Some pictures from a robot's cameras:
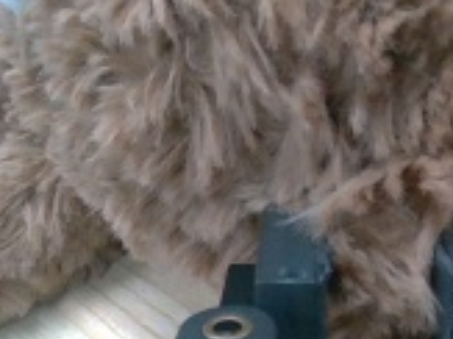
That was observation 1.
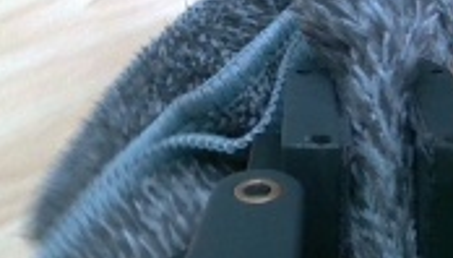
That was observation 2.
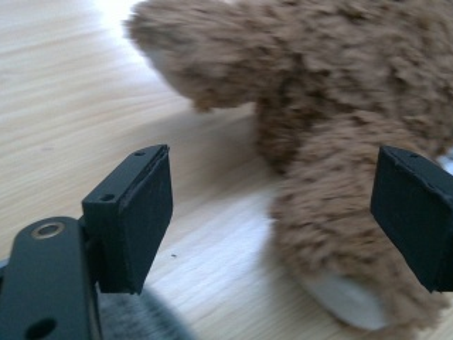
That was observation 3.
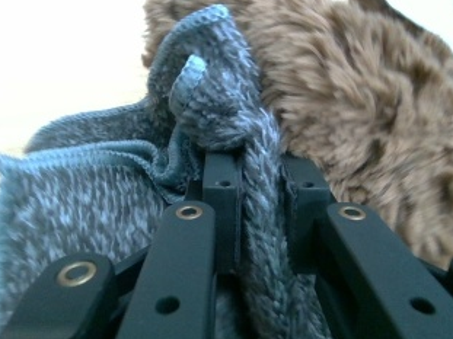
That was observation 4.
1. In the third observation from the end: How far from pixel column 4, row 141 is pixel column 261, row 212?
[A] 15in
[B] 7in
B
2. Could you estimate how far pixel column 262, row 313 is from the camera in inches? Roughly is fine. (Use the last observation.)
3in
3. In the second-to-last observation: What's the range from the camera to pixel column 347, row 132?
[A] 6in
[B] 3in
A
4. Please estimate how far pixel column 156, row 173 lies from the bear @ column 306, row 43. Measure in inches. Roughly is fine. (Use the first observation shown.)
1in
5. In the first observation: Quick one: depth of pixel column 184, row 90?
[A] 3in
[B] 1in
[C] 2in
A
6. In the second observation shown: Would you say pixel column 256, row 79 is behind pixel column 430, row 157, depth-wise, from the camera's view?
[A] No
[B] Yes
B
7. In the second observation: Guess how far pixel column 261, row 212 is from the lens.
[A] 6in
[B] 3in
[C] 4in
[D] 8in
B
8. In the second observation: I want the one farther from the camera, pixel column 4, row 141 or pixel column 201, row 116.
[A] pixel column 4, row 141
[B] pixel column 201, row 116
A
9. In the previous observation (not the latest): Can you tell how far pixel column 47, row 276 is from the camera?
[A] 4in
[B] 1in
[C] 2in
C
